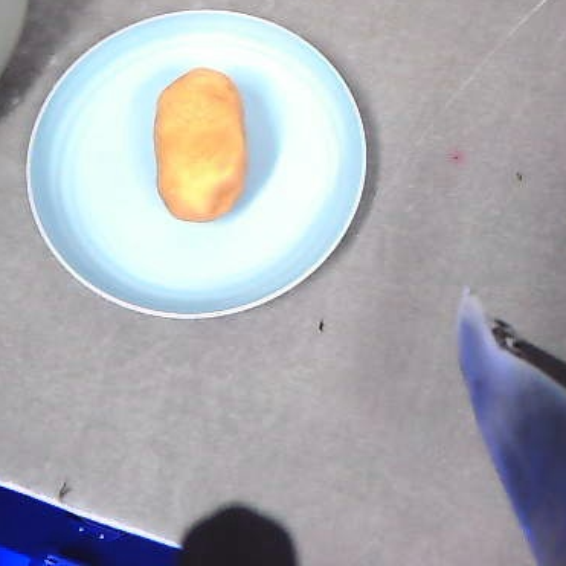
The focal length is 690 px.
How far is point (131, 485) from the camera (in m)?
0.36
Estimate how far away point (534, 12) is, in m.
0.45
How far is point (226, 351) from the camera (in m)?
0.38
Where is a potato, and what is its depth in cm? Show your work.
Position in the image: (200, 144)
Opposite edges: (201, 67), (201, 221)
Apparent size = 221 − 67 = 154 px
Physical size ≈ 8.8 cm
Depth = focal length × physical size ÷ apparent size = 690 × 8.8 ÷ 154 = 39.4 cm
